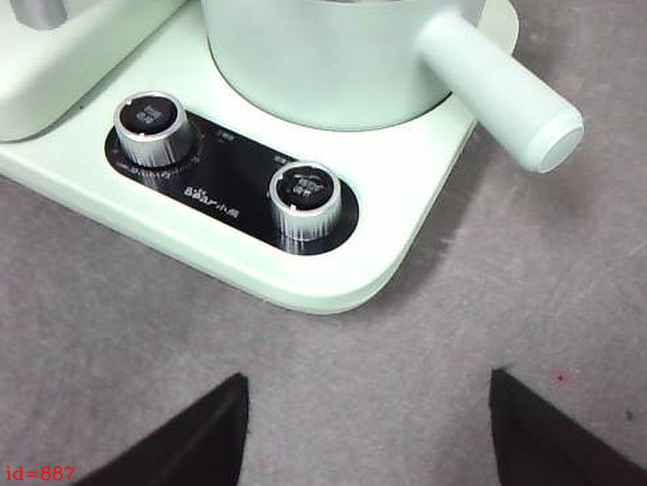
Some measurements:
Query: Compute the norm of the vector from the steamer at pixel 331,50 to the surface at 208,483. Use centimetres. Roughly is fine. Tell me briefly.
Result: Roughly 22 cm in a straight line.
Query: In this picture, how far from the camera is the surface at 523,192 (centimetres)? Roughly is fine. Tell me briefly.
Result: 37 cm.
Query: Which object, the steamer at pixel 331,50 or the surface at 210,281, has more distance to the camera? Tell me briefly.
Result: The surface at 210,281.
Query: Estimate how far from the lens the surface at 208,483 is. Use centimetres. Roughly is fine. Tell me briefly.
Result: 10 cm from the camera.
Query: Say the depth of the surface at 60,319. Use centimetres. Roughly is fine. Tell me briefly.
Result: Depth: 32 cm.
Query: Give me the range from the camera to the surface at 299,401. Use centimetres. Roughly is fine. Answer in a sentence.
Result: It's about 30 cm away.
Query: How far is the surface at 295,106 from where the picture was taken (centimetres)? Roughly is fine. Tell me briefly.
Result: Maybe 31 cm.
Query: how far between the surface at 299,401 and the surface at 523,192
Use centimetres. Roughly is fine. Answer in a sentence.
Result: It comes to 19 cm.
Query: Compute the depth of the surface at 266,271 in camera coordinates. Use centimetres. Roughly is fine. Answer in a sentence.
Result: The depth is 28 cm.
